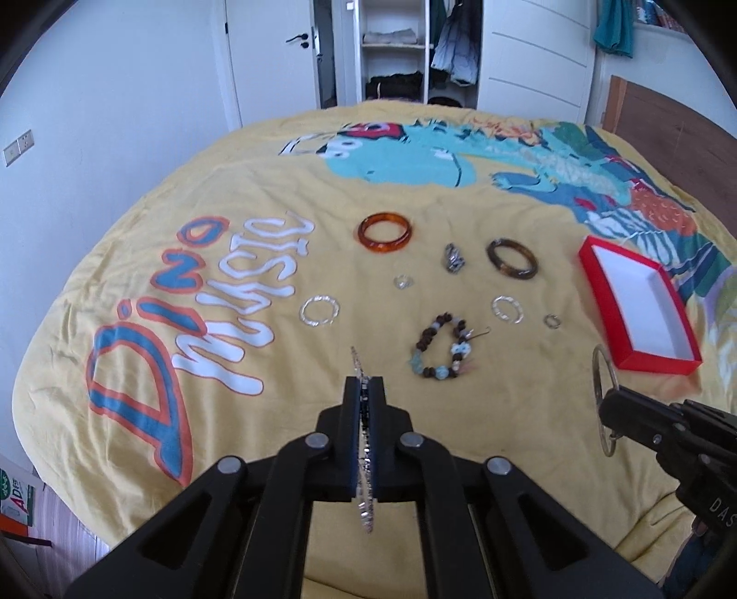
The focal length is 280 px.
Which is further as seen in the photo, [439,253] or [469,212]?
[469,212]

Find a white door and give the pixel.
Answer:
(277,55)

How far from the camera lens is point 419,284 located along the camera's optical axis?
0.314 meters

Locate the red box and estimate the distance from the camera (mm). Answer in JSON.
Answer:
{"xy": [594, 272], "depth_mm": 293}

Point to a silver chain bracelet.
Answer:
(364,443)

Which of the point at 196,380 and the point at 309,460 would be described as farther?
the point at 196,380

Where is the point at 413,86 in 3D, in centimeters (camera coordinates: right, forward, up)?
(28.1, 122.8, 128.1)

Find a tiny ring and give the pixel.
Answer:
[552,321]

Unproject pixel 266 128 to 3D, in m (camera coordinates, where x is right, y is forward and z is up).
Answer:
(-0.360, 0.836, 0.667)

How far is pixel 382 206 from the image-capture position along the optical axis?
1.369ft

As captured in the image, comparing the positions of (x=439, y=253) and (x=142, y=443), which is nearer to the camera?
(x=142, y=443)

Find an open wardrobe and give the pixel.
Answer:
[396, 46]

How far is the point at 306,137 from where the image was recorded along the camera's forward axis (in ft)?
2.310

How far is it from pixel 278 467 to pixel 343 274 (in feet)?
0.894

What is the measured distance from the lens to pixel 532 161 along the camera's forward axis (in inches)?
22.87

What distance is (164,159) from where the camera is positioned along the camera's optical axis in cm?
125.8

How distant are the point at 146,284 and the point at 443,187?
0.508 meters

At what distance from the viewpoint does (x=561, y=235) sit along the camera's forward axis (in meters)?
0.371

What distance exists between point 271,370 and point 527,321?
26.9cm

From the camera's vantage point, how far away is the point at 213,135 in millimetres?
1659

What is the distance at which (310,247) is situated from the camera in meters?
0.355

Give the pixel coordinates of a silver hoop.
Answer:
[507, 309]

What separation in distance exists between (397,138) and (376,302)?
0.580 m
